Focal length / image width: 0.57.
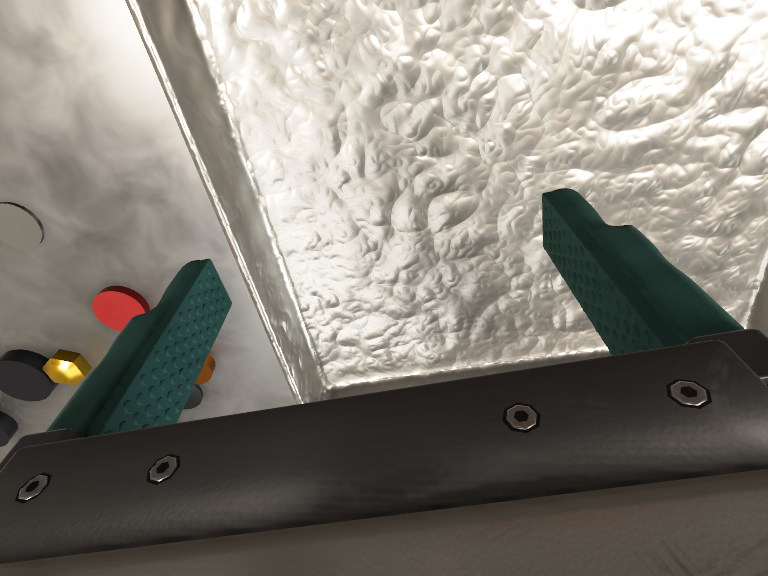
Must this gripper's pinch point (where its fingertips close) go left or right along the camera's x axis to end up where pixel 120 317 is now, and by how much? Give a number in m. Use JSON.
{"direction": "left", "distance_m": 0.268}

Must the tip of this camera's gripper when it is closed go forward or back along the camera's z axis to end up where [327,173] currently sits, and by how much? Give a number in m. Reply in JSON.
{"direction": "forward", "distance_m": 0.229}

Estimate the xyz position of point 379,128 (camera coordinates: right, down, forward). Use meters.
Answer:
(-0.004, -0.129, 0.361)

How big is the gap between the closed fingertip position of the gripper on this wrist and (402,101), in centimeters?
23.9

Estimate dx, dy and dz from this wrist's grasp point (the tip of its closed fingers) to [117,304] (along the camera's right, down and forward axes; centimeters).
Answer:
(-26.6, 2.9, 29.8)

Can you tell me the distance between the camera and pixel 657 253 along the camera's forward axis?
0.335ft

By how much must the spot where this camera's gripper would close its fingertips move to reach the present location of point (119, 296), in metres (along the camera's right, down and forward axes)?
(-0.260, 0.021, 0.292)

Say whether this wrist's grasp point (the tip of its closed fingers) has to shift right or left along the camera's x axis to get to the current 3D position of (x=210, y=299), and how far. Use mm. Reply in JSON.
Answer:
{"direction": "left", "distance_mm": 55}

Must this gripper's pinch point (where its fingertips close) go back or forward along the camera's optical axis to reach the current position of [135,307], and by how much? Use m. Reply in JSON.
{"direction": "forward", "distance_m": 0.300}

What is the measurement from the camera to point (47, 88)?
1.138 feet

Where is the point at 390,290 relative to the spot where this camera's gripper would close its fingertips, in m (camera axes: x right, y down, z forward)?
(0.009, 0.015, 0.296)

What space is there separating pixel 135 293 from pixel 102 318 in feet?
0.15

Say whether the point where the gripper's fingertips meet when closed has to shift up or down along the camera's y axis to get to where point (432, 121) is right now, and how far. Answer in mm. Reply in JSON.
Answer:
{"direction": "up", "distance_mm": 121}

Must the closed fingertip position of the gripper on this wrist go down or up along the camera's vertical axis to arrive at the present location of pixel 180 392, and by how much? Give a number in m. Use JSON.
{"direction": "down", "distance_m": 0.041}

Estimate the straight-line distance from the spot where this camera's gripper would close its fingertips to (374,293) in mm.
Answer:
299

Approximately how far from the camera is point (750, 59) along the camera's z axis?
0.34m

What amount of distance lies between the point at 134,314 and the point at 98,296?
0.04m

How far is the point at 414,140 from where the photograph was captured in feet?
1.20

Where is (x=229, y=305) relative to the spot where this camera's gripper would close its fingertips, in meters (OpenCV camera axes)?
(-0.053, 0.019, 0.008)

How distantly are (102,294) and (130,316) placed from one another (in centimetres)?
3.3
